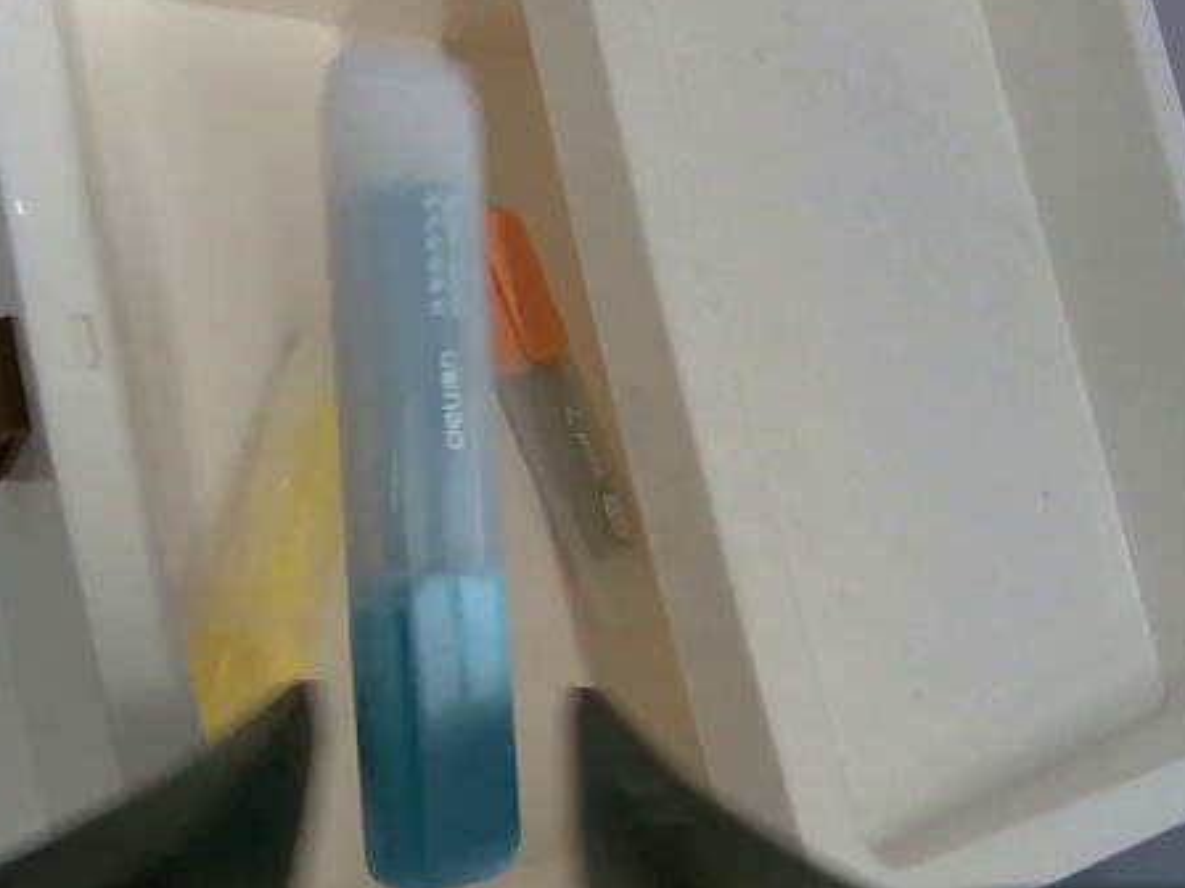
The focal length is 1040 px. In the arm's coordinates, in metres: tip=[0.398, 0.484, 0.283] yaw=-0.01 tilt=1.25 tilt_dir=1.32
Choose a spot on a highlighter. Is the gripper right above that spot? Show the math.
Highlighter: pixel (398, 114)
Going straight down, the gripper lands at: (440, 706)
Offset right in the image ≈ -0.025 m
Offset up in the image ≈ 0.073 m
Image right, in the arm's axes = (cos(yaw), sin(yaw)) = (cos(-0.01), sin(-0.01)) = (1.000, -0.010)
Image up, in the arm's axes = (-sin(yaw), cos(yaw)) = (0.010, 1.000)
Move = offset right · image right + offset up · image up = -0.025 · (1.000, -0.010) + 0.073 · (0.010, 1.000) = (-0.024, 0.073) m
Target = tip + move = (0.398, 0.484) + (-0.024, 0.073) = (0.374, 0.557) m
Distance to move = √((-0.024)² + 0.073²) = 0.077 m
Lined up (within 0.02 m)? 0.077 ≥ 0.02, so no
